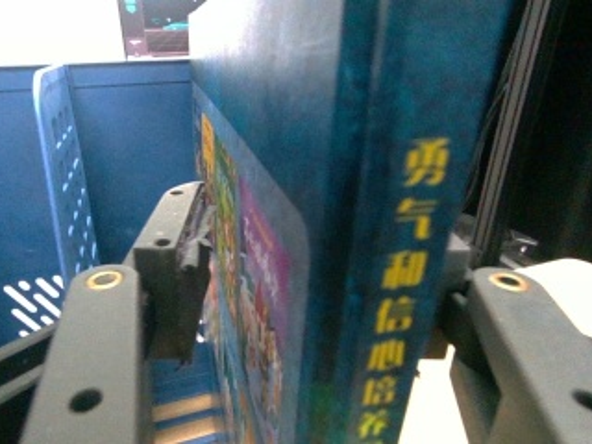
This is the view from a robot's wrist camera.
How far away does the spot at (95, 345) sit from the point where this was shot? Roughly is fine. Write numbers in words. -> Six centimetres
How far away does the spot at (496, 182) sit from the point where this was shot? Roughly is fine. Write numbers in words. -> One hundred forty-six centimetres
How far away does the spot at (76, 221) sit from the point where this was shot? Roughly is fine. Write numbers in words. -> Twenty centimetres
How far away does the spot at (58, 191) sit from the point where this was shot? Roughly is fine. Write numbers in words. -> Seventeen centimetres
